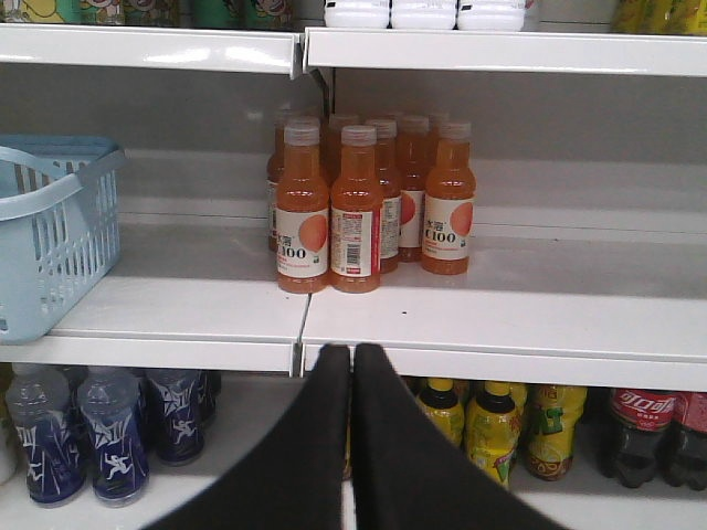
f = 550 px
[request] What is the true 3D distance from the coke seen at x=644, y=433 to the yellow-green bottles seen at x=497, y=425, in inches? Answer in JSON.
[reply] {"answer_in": 9.1}
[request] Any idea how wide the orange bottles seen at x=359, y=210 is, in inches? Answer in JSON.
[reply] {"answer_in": 2.3}
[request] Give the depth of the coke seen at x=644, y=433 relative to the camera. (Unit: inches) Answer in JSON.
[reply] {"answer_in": 29.0}
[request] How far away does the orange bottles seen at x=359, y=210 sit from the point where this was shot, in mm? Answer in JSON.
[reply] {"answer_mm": 627}
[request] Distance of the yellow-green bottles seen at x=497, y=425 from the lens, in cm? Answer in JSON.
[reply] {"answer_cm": 66.1}
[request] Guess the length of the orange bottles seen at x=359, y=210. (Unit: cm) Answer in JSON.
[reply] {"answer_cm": 20.0}
